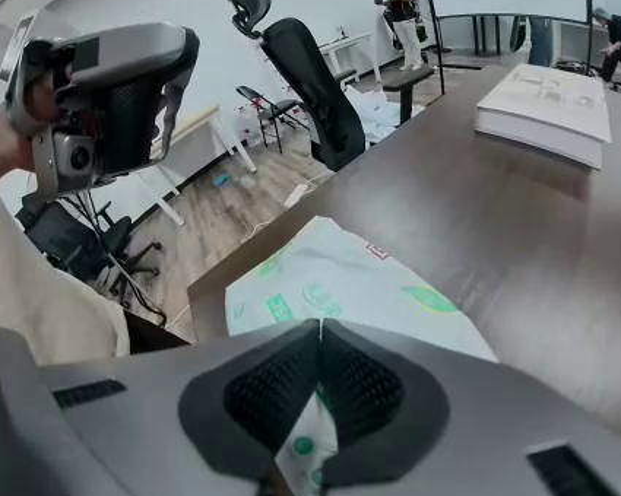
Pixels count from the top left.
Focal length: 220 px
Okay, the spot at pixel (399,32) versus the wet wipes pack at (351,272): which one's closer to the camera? the wet wipes pack at (351,272)
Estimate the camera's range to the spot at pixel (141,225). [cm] approximately 248.3 cm
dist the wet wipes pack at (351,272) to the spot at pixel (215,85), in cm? approximately 307.2 cm
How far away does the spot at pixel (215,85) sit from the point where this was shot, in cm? approximately 215.0 cm
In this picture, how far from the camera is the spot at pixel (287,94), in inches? approximately 89.8 in
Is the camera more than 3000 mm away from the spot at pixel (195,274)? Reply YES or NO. NO
